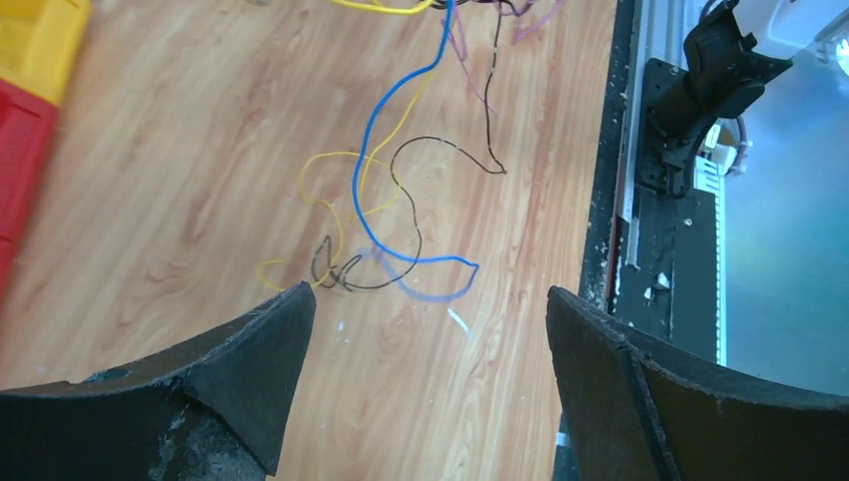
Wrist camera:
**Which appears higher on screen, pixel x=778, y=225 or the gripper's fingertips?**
Pixel x=778, y=225.

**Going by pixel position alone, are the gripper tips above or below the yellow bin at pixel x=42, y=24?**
Below.

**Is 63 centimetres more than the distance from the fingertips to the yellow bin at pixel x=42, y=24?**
Yes.

